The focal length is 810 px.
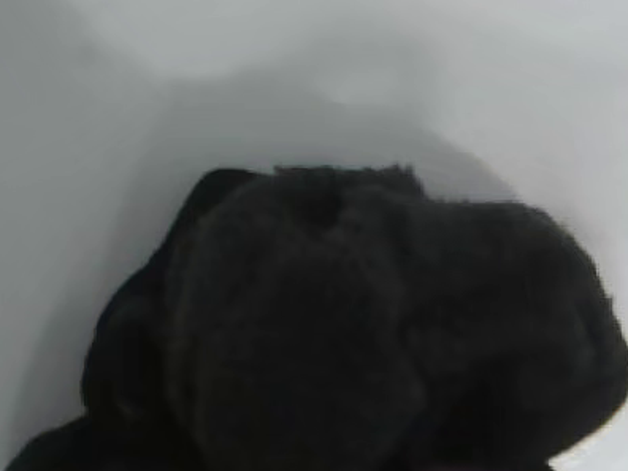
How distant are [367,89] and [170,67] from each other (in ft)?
0.109

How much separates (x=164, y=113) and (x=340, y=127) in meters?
0.030

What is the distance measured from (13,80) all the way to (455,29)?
0.074 m

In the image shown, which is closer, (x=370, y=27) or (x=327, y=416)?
(x=327, y=416)

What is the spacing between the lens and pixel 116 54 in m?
0.135

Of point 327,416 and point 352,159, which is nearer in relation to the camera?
point 327,416

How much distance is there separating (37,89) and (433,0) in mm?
68

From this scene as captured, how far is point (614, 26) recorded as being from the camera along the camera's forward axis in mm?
141

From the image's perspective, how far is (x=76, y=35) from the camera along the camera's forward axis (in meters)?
0.134

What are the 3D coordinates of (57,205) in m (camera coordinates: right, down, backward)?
(-0.044, -0.005, -0.138)

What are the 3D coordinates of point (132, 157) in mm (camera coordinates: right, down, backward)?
(-31, -13, -138)

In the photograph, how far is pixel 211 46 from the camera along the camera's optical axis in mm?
136

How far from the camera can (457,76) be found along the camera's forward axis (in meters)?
0.140

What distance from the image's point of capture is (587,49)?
0.141m

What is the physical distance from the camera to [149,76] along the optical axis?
0.136 metres

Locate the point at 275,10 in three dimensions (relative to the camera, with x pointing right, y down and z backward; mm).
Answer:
(-6, -37, -136)

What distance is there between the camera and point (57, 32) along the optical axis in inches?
5.27

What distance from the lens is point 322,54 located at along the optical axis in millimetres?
138

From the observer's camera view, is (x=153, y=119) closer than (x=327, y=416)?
No
